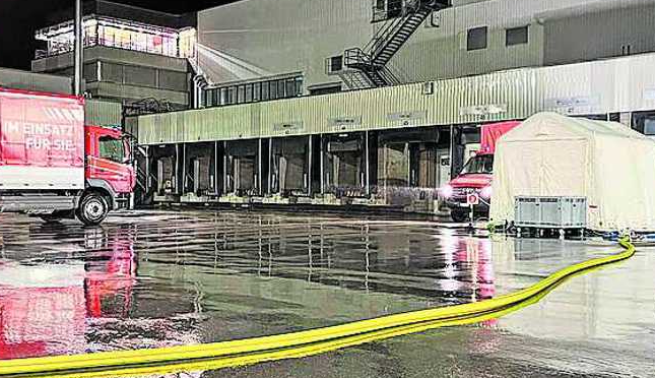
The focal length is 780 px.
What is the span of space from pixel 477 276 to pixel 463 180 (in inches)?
593

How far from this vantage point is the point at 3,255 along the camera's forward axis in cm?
1280

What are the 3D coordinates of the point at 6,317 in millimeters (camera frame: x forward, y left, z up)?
(7011, 2962, -1186)

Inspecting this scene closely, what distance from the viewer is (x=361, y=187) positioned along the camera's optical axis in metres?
41.0

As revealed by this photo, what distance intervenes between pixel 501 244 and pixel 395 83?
98.3ft

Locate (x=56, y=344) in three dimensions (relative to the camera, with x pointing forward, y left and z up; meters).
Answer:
(5.86, 2.08, -1.20)

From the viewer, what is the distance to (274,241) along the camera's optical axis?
1665 cm

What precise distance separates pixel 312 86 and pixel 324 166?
788cm

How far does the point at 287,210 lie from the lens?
3707 cm

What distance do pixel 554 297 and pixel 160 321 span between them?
4.54 m

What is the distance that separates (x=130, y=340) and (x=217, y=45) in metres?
51.6

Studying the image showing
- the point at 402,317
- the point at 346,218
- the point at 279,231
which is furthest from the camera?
the point at 346,218

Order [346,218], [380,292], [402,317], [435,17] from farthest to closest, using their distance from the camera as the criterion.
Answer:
1. [435,17]
2. [346,218]
3. [380,292]
4. [402,317]

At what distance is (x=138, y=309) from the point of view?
7495mm

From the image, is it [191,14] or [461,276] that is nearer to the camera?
[461,276]

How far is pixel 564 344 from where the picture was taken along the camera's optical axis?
20.3ft

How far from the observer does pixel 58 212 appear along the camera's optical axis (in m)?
21.4

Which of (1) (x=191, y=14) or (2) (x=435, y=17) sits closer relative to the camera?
(2) (x=435, y=17)

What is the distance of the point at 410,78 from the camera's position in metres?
44.0

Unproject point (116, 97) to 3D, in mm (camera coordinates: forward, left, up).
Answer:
(54783, 15111, 6575)

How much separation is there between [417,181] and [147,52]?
1038 inches

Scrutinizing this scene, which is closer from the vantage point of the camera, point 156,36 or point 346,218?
point 346,218

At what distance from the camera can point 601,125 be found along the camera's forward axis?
66.7 feet
